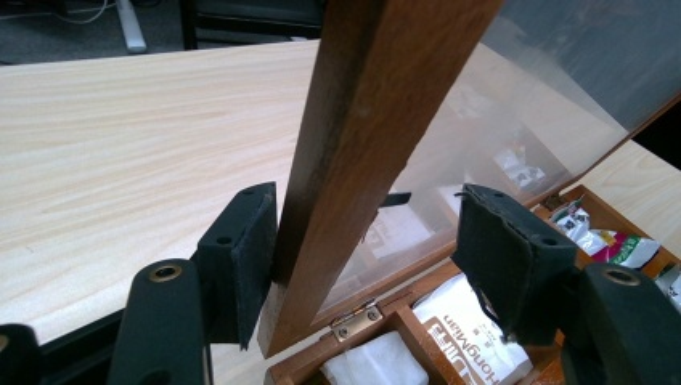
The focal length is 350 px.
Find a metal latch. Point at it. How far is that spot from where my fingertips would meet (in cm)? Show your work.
Where the fingertips would meet: pixel (370, 215), depth ≈ 11.4 cm
Metal latch: pixel (365, 316), depth ≈ 15.8 cm
Forward = object depth − fingertip depth = 15.8 − 11.4 = 4.4 cm
Right of the fingertips ≈ 0.2 cm
Down from the fingertips ≈ 4.9 cm
Straight-line distance = √(forward² + right² + down²) = √(4.4² + 0.2² + 4.9²) = 6.6 cm
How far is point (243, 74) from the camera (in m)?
0.361
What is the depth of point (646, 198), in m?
0.361
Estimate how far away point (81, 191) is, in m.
0.227
